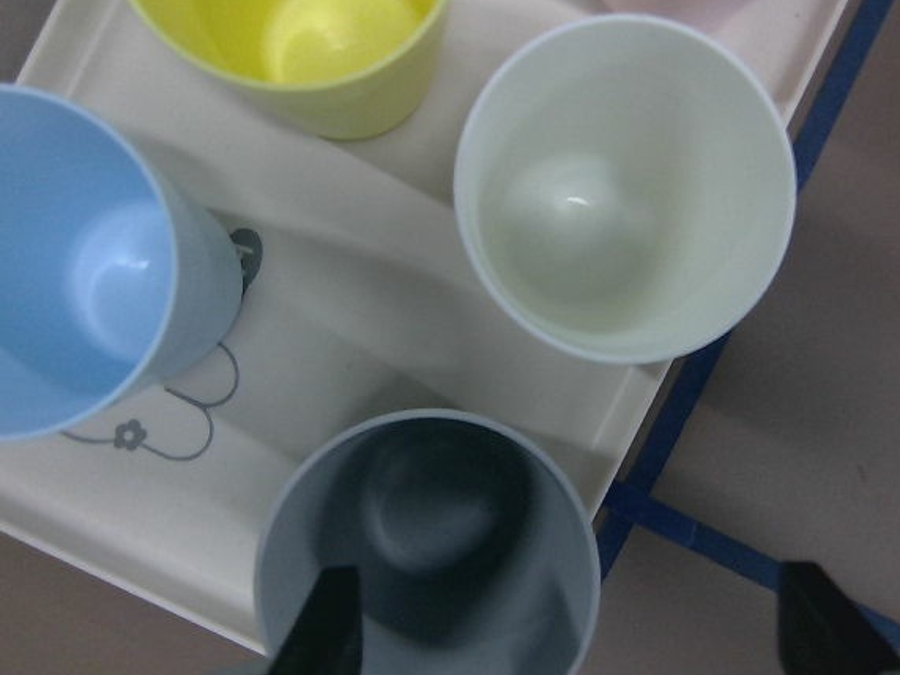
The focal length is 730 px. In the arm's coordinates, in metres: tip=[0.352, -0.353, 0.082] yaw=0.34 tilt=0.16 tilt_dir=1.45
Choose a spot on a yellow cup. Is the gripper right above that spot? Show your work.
Yellow cup: at (323, 29)
Spot straight below the gripper: (535, 515)
Error right in the picture ≈ -0.065 m
Error up in the picture ≈ 0.156 m
Picture right, in the arm's axes = (cos(yaw), sin(yaw)) = (cos(0.34), sin(0.34)) = (0.943, 0.333)
Picture up, in the arm's axes = (-sin(yaw), cos(yaw)) = (-0.333, 0.943)
Move = error right * picture right + error up * picture up = -0.065 * (0.943, 0.333) + 0.156 * (-0.333, 0.943) = (-0.113, 0.125) m
Target = tip + move = (0.352, -0.353) + (-0.113, 0.125) = (0.239, -0.228) m
Distance to move = sqrt((-0.113)^2 + 0.125^2) = 0.169 m
Lined up (within 0.02 m)? 0.169 >= 0.02, so no
